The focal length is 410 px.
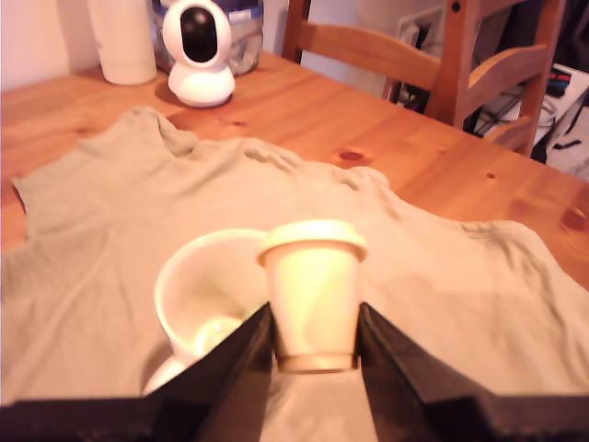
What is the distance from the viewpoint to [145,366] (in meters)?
0.259

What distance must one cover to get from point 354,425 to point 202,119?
1.248ft

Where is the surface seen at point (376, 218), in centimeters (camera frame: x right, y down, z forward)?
(7.2, -0.5, 37.5)

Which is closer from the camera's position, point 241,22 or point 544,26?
point 241,22

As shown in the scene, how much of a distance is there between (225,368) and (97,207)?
1.038 feet

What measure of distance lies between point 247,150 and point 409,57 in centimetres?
36.4

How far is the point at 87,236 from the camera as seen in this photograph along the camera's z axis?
1.091ft

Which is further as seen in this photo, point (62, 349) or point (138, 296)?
point (138, 296)

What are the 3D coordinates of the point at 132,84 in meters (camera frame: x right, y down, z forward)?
(-0.216, -0.184, 0.549)

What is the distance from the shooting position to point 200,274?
244 millimetres

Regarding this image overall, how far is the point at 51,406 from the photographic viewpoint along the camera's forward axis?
0.055m

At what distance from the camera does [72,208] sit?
0.353 metres

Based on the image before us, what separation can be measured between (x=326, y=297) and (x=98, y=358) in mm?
207

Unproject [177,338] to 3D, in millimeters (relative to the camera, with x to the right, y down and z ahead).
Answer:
(-55, 52, 191)

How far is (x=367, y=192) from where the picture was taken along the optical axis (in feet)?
1.280

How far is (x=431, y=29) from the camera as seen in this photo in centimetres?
123.5

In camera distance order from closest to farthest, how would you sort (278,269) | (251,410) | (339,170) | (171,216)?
(251,410), (278,269), (171,216), (339,170)

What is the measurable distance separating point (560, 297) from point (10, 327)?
38.0 cm

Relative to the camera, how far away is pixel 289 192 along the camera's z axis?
390 mm

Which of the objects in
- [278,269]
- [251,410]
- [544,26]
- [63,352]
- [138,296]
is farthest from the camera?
[544,26]

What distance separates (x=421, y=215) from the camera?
0.383 meters

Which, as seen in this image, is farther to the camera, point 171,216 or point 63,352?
point 171,216

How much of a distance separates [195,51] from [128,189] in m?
0.199
